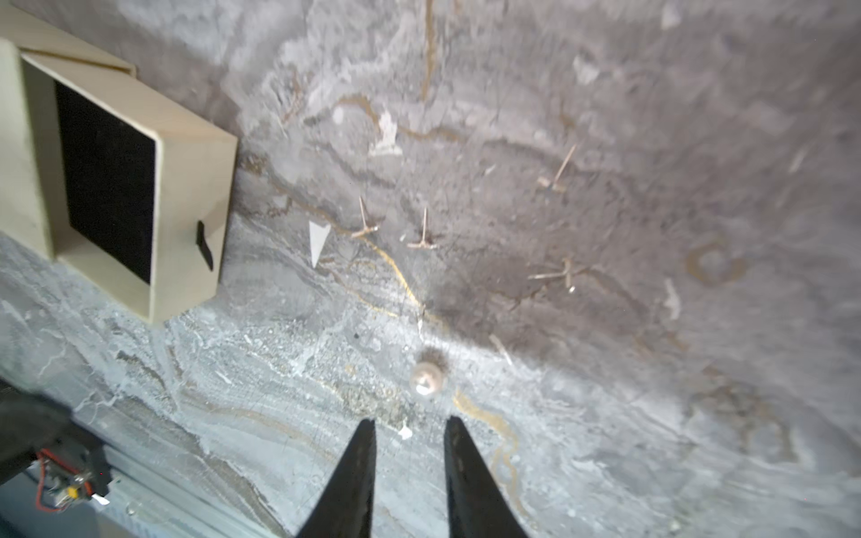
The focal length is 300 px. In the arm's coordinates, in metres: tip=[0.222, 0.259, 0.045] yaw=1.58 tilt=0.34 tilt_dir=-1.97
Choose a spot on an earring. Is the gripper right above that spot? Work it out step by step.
Earring: at (427, 377)
Going straight down, the gripper lands at: (440, 367)
Gap right in the picture: about -0.005 m
Gap up in the picture: about -0.006 m
Picture right, in the arm's axes = (cos(yaw), sin(yaw)) = (cos(1.58), sin(1.58)) = (-0.009, 1.000)
Picture up, in the arm's axes = (-sin(yaw), cos(yaw)) = (-1.000, -0.009)
Move = gap right * picture right + gap up * picture up = -0.005 * (-0.009, 1.000) + (-0.006) * (-1.000, -0.009) = (0.006, -0.005) m
New position = tip + move = (0.222, 0.259) + (0.006, -0.005) = (0.228, 0.254) m
Length of the move = sqrt(0.006^2 + (-0.005)^2) = 0.008 m
Lined up (within 0.02 m)? 0.008 < 0.02, so yes
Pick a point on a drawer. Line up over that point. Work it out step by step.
Drawer: at (191, 209)
Going straight down, the gripper lands at: (440, 367)
Gap right in the picture: about -0.092 m
Gap up in the picture: about 0.060 m
Picture right, in the arm's axes = (cos(yaw), sin(yaw)) = (cos(1.58), sin(1.58)) = (-0.009, 1.000)
Picture up, in the arm's axes = (-sin(yaw), cos(yaw)) = (-1.000, -0.009)
Move = gap right * picture right + gap up * picture up = -0.092 * (-0.009, 1.000) + 0.060 * (-1.000, -0.009) = (-0.059, -0.093) m
New position = tip + move = (0.222, 0.259) + (-0.059, -0.093) = (0.163, 0.166) m
Length of the move = sqrt((-0.059)^2 + (-0.093)^2) = 0.110 m
Lined up before moving (within 0.02 m)? 0.110 >= 0.02, so no
